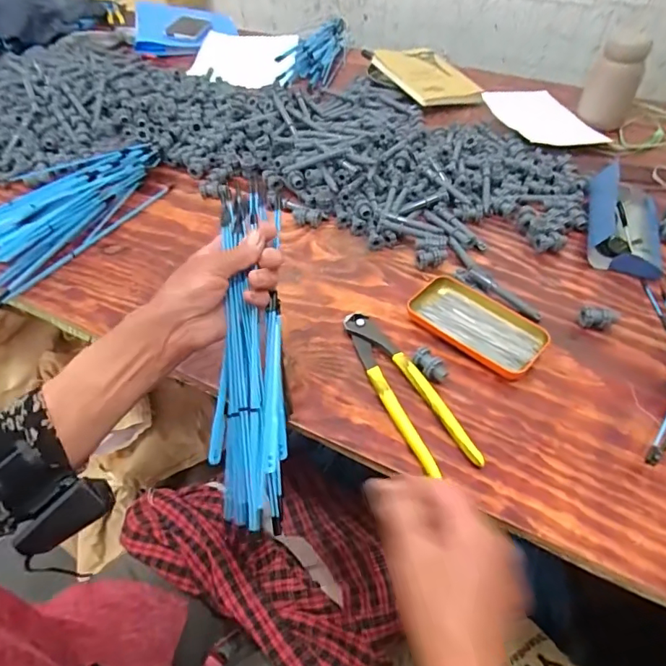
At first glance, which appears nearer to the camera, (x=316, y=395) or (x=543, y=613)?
(x=316, y=395)

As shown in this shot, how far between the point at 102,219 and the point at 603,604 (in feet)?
3.50

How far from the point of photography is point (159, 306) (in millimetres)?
399

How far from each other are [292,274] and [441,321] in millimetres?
198

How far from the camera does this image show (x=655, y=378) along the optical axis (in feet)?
1.63

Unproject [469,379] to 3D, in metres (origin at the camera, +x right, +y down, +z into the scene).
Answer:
(0.142, 0.048, 0.499)

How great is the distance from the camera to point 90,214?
69.1 centimetres

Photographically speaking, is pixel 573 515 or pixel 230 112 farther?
pixel 230 112

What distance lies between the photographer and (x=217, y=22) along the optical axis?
128.8 cm

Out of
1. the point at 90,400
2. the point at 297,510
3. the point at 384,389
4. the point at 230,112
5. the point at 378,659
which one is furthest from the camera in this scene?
the point at 230,112

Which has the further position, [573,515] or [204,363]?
[204,363]

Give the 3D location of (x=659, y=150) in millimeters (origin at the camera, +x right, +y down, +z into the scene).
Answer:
(551, -308, 810)

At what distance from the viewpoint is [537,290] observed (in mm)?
588

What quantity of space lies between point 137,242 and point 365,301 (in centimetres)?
33.8

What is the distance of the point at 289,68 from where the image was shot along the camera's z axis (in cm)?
105.7

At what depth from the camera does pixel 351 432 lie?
18.21 inches

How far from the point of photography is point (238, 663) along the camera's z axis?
0.54 meters

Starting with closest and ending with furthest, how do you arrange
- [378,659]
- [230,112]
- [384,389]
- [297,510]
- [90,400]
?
1. [90,400]
2. [384,389]
3. [378,659]
4. [297,510]
5. [230,112]

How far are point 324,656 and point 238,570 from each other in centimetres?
13.0

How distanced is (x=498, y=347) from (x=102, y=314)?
1.520 feet

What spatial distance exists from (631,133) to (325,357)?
0.78 metres

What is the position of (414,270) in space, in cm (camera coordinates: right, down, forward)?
(10.4, -8.0, 61.4)

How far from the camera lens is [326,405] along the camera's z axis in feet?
1.57
